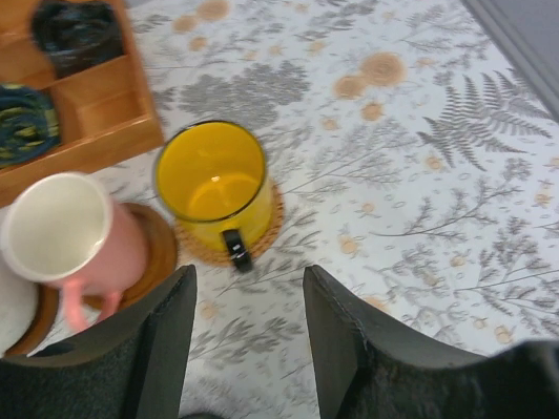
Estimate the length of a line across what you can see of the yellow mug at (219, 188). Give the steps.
Real span ≈ 12.9 cm
Endpoints: (186, 127), (256, 255)
Span in pixels = √((256 − 186)² + (255 − 127)²) = 146 px
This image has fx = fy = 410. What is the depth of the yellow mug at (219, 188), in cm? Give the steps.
Distance = focal length × real span ÷ span in pixels = 410 × 12.9 ÷ 146 = 36.2 cm
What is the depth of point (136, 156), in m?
0.437
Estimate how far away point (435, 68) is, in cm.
42.6
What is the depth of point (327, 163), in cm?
40.3
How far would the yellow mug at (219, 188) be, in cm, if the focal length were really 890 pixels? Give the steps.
Distance = focal length × real span ÷ span in pixels = 890 × 12.9 ÷ 146 = 78.6 cm
